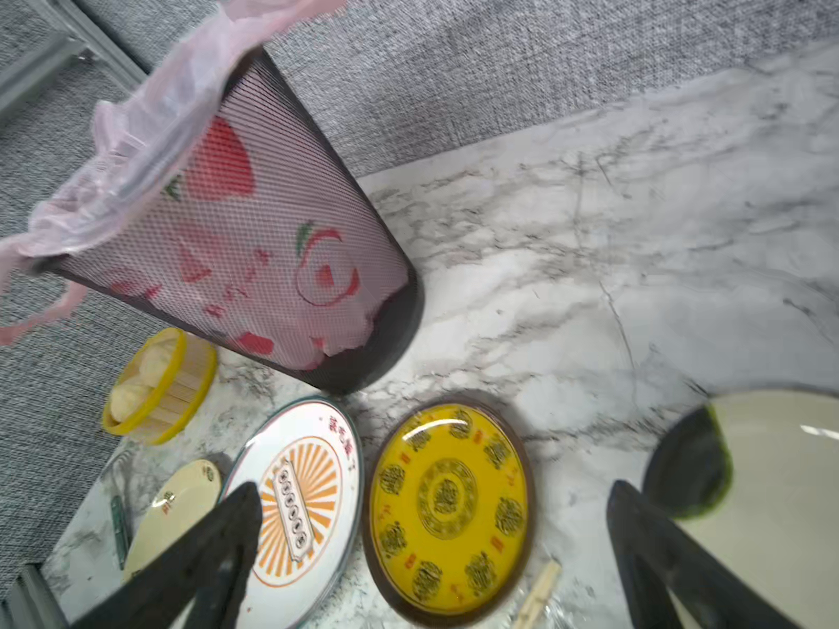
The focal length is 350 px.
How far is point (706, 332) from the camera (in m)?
0.26
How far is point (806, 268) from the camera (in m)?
0.25
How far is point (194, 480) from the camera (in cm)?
45.1
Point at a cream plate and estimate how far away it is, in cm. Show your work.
Pixel: (186, 496)
Edge pixels: (130, 547), (217, 469)
Size in the image = √((217 − 130)² + (547 − 469)²) = 117 px
Real size ≈ 14.0 cm
Depth = focal length × real size ÷ size in the image = 350 × 14.0 ÷ 117 = 41.9 cm
